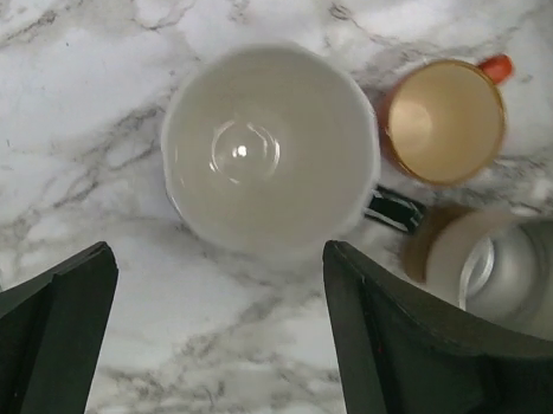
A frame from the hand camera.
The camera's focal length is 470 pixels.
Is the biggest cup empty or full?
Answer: It looks empty
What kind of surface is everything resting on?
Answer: Everything is on a white surface with grey marble-like veining.
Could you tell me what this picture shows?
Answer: Looking down between two dark gripper fingers, it shows a large whitish cup, a smaller cup with an orange-red handle, and another cup-like container partly cut off at the right edge.
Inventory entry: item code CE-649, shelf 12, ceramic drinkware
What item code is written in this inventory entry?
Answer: CE-649
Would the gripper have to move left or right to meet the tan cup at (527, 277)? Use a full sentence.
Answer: For alignment with the tan cup at (527, 277), the direction of travel is right.
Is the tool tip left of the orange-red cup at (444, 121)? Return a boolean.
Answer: true
